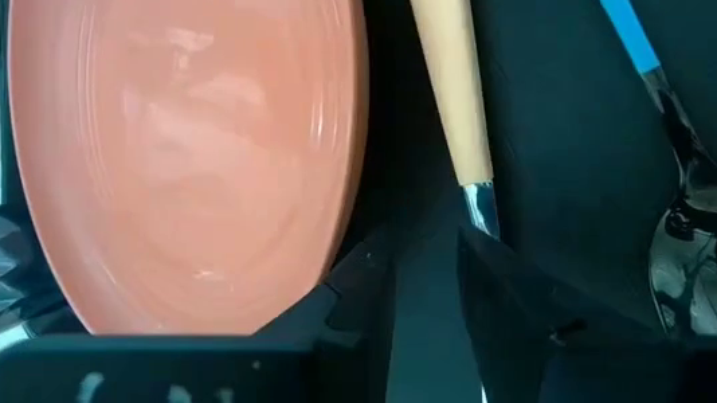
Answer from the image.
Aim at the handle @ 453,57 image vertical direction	up
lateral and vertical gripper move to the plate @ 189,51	left 4.0 inches, up 1.6 inches
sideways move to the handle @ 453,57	right 0.3 inches
